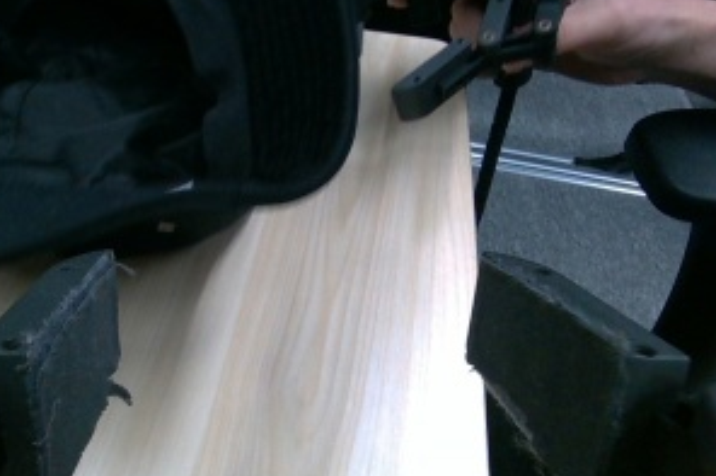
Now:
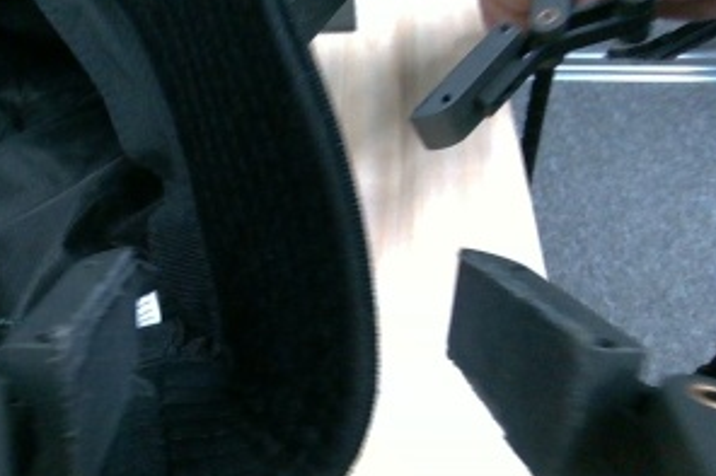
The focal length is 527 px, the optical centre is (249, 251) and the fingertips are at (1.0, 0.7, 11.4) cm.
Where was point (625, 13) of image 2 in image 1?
[537, 41]
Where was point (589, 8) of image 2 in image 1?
[516, 37]
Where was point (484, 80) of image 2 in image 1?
[444, 72]
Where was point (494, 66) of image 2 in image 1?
[451, 64]
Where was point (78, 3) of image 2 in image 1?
out of view
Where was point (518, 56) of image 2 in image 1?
[468, 62]
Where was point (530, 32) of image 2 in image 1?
[477, 46]
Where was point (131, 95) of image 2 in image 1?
[209, 28]
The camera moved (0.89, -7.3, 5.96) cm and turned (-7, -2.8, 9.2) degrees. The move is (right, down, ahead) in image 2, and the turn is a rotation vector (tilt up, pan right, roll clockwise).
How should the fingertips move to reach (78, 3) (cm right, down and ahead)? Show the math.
Match in image 1: out of view, so can't triangulate
Depth ≈ 15.8 cm
Right of the camera = (x − centre x) × depth ÷ focal length = (78 − 249) × 15.8 ÷ 527 = -5.1 cm
Down from the camera = (y − centre y) × depth ÷ focal length = (3 − 251) × 15.8 ÷ 527 = -7.4 cm
Offset = (right, down, depth) − fingertips = (-5.1, -7.4, 15.8) − (1.0, 0.7, 11.4) = (-6.1, -8.1, 4.4) cm
Between the fingers? no
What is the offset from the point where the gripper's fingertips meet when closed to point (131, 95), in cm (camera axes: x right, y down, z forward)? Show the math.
Match in image 1: (209, 28)
Lens distortion: small
Without the rotation = (209, 28) rotated by (7, 2.8, -9.2) degrees = (191, -43)
Disparity in y = -43 − 95 = -138 px
Pixels from centre = -43 − 251 = -294 px
Depth = (focal length × move down − pixels from centre × move ahead) ÷ disparity = (527 × (-7.3) − (-294) × 5.96) ÷ (-138) = (-3847.1 − (-1752.24)) ÷ (-138) = -2094.86 ÷ (-138) = 15.2 cm
Right of the camera = (x − centre x) × depth ÷ focal length = (131 − 249) × 15.2 ÷ 527 = -3.4 cm
Down from the camera = (y − centre y) × depth ÷ focal length = (95 − 251) × 15.2 ÷ 527 = -4.5 cm
Offset = (right, down, depth) − fingertips = (-3.4, -4.5, 15.2) − (1.0, 0.7, 11.4) = (-4.4, -5.2, 3.8) cm
Between the fingers? no
